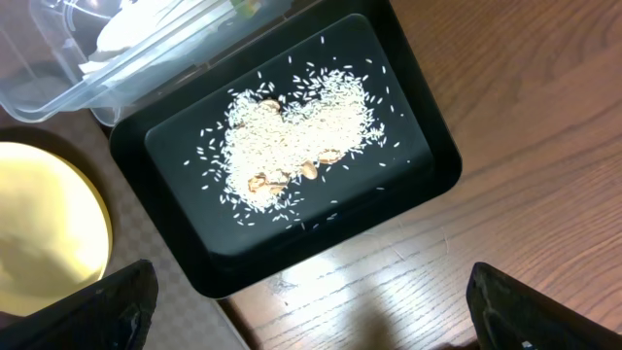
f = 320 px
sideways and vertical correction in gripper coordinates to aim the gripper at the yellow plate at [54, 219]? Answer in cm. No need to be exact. 27 left; 11 down
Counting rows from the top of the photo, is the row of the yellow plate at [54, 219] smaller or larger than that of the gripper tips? smaller
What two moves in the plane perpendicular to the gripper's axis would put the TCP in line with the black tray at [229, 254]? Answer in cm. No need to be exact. 8 left; 14 down
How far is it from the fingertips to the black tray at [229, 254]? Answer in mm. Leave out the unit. 257
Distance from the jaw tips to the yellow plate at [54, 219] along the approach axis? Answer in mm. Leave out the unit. 209
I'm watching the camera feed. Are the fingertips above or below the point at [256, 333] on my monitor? above
